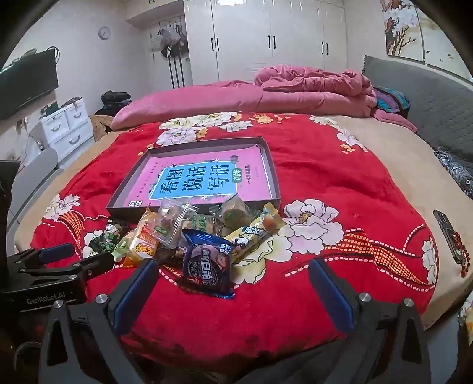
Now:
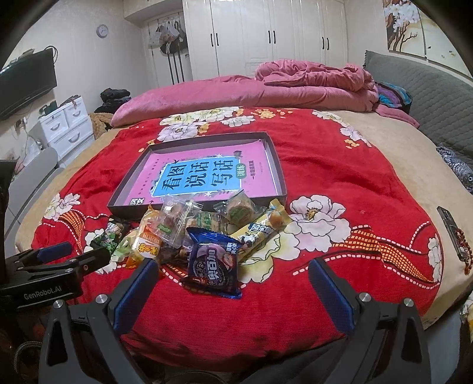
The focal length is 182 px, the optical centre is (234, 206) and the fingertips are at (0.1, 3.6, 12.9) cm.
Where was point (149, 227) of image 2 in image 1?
[146, 228]
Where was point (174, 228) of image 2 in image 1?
[171, 229]
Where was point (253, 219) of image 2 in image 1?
[247, 222]
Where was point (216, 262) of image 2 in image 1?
[210, 263]
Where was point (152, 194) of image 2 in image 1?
[150, 197]
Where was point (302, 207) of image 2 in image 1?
[295, 211]
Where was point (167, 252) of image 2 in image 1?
[164, 253]
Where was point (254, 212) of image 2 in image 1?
[248, 215]
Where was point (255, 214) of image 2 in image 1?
[249, 217]
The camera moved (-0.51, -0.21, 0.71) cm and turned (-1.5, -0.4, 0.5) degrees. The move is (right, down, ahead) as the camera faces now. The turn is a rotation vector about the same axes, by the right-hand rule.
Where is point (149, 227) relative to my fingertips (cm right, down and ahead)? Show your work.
Match in image 1: (146, 228)
Lens distortion: small
Corrected for the turn = (146, 228) rotated by (1.5, 0.4, -0.5) degrees = (148, 224)
Disparity in y = 224 − 227 = -3 px, too small to triangulate
Depth ≈ 21.4 cm
Right of the camera ≈ -10.9 cm
Down from the camera ≈ 2.6 cm
Offset = (right, down, depth) − fingertips = (-10.9, 2.6, 21.4) − (0.1, 3.6, 12.9) = (-11.0, -1.0, 8.5) cm
Would the fingertips close on that exact spot? no
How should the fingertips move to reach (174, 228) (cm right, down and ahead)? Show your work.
Match in image 1: (171, 229)
Lens distortion: small
Corrected for the turn = (171, 229) rotated by (1.5, 0.4, -0.5) degrees = (173, 225)
Disparity in y = 225 − 228 = -3 px, too small to triangulate
Depth ≈ 20.7 cm
Right of the camera ≈ -7.1 cm
Down from the camera ≈ 2.5 cm
Offset = (right, down, depth) − fingertips = (-7.1, 2.5, 20.7) − (0.1, 3.6, 12.9) = (-7.2, -1.1, 7.8) cm
Would the fingertips close on that exact spot? no
